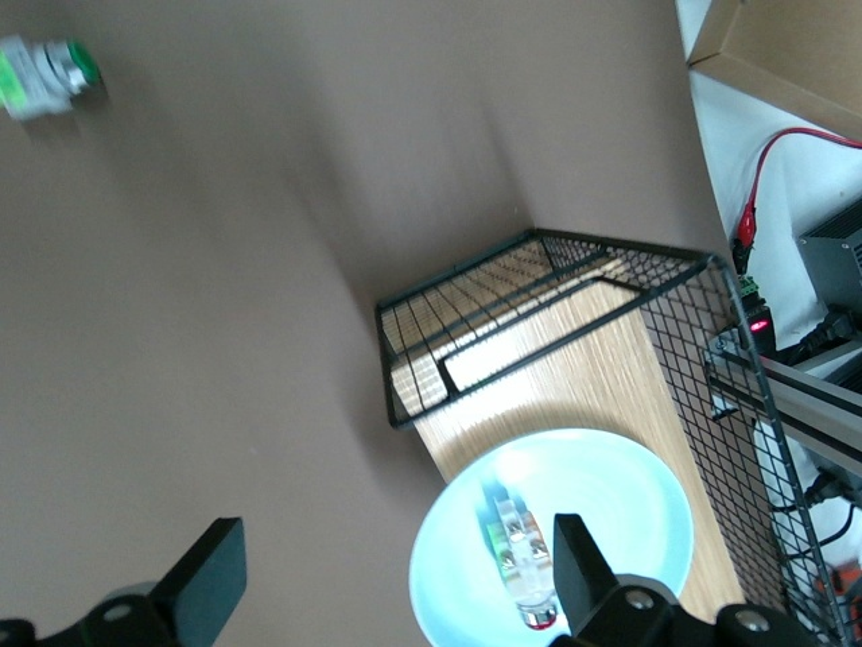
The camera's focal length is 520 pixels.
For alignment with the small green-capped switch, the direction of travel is left.
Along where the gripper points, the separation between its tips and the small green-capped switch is 21 cm.
